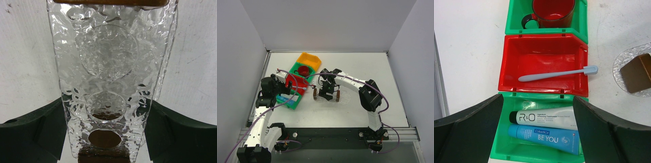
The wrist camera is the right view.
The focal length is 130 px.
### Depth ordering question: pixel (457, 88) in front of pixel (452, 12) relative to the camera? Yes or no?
Yes.

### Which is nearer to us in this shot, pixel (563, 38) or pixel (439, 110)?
pixel (563, 38)

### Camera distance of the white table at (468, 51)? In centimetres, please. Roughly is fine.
38

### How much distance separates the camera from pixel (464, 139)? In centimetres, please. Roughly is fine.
8

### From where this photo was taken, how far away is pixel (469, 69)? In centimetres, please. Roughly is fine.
37

